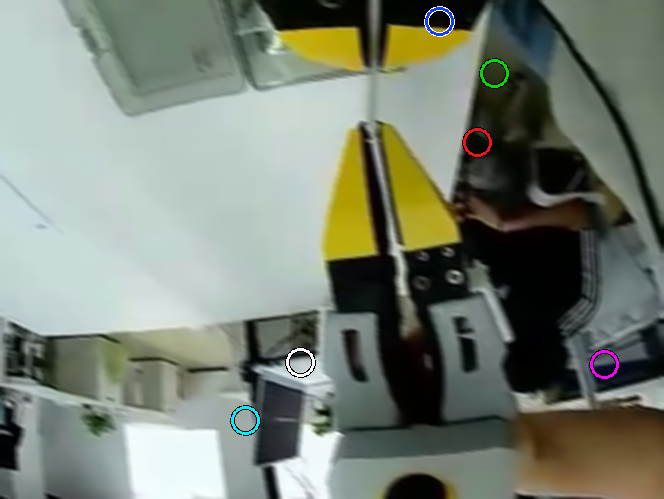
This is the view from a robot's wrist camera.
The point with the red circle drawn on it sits 95.1 cm from the camera.
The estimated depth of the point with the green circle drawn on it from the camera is 106.5 cm.
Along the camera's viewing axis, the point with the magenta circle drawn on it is 192.7 cm out.
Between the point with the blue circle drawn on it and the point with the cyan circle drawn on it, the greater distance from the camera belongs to the point with the cyan circle drawn on it.
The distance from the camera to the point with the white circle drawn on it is 85.6 cm.
